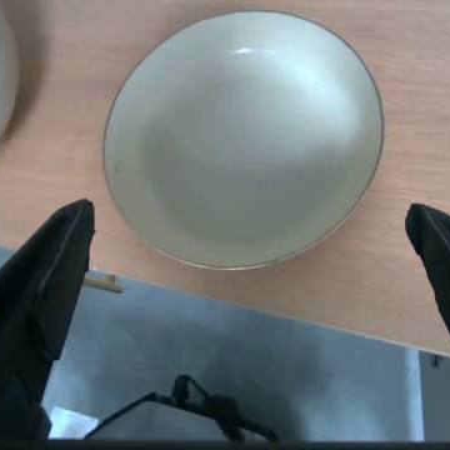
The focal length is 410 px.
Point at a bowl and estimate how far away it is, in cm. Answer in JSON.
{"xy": [244, 138], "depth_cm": 21.6}
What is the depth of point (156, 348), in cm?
99.2
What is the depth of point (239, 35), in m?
0.210
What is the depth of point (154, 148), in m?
0.222
